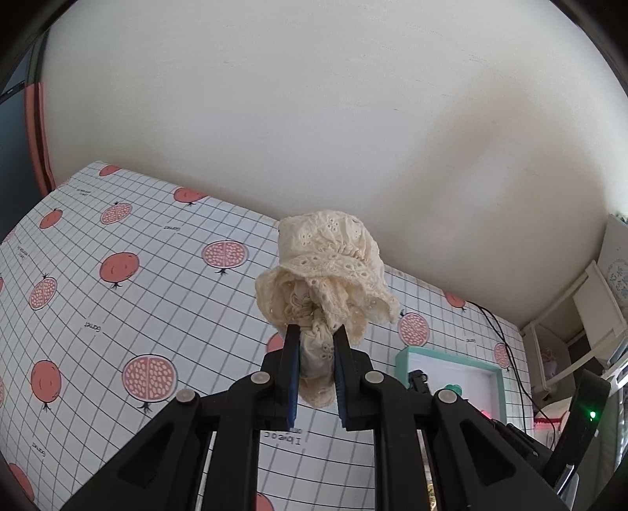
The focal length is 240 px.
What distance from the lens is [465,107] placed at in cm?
26.4

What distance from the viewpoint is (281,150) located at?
16.12 inches

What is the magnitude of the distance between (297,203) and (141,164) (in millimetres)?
448

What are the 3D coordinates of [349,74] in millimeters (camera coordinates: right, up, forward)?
(57, 312, 288)

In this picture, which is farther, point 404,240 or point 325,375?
point 404,240

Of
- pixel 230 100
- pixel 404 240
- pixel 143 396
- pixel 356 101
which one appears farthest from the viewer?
pixel 404 240

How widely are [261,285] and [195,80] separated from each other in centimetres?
49.0

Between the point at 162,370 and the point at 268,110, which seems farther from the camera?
the point at 268,110

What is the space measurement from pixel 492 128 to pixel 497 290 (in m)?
0.386

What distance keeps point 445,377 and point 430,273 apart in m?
0.253

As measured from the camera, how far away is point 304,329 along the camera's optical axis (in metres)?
0.112

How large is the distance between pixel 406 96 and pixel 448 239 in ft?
0.953

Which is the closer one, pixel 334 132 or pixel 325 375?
pixel 325 375

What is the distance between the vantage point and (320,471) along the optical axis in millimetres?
197

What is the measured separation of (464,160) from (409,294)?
0.263 meters

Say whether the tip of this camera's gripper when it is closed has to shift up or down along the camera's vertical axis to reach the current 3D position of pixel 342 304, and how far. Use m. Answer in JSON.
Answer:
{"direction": "up", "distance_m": 0.020}

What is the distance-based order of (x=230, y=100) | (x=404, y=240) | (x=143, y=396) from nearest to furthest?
(x=143, y=396), (x=230, y=100), (x=404, y=240)

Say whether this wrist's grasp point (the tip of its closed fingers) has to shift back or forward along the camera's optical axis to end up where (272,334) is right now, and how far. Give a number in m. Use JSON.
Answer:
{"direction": "forward", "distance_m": 0.165}

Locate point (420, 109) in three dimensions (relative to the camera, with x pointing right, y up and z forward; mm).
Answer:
(172, 257, 296)

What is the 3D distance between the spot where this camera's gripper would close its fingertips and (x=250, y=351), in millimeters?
173

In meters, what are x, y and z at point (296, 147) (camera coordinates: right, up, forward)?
(-0.031, 0.223, 0.401)

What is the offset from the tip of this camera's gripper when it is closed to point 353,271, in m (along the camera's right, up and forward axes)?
(0.019, 0.034, -0.016)

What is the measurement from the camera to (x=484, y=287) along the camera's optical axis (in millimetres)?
479

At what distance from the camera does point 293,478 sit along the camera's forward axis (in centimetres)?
18.6

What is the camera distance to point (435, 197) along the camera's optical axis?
15.35 inches

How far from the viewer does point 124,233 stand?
32.0cm

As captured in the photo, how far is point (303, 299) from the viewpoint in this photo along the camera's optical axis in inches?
4.42
